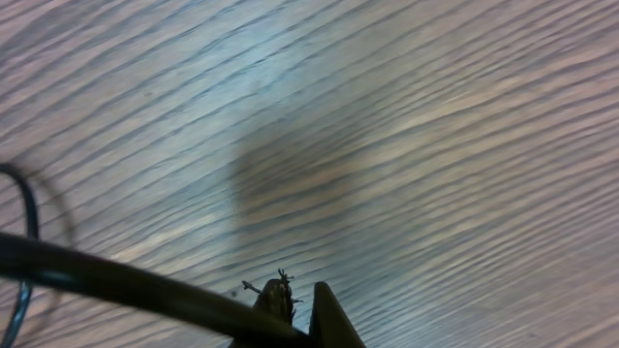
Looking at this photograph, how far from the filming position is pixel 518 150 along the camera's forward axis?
0.186 meters

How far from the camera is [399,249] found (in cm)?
18.8

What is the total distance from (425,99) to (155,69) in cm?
13.8

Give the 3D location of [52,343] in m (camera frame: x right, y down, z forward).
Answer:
(-0.140, 0.092, 0.179)

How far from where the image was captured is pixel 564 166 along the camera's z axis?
190 mm

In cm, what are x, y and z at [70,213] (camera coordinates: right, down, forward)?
(-12.3, 2.0, 17.0)

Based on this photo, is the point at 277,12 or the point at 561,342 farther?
the point at 561,342

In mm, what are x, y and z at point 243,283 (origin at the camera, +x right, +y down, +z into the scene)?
(-36, 60, 183)

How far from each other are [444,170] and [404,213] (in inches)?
1.26

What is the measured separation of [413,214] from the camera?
0.611ft

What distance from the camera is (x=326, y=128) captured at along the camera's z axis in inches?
6.90

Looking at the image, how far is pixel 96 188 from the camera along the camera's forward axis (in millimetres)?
170

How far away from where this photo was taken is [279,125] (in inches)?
6.81

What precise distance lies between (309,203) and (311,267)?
0.036 metres

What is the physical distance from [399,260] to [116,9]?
7.67 inches

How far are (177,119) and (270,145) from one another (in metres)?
0.048

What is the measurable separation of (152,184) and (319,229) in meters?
0.091

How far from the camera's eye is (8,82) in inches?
6.26

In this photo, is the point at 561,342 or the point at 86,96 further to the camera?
the point at 561,342

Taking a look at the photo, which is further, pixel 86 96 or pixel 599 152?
pixel 599 152

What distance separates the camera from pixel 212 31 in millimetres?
164
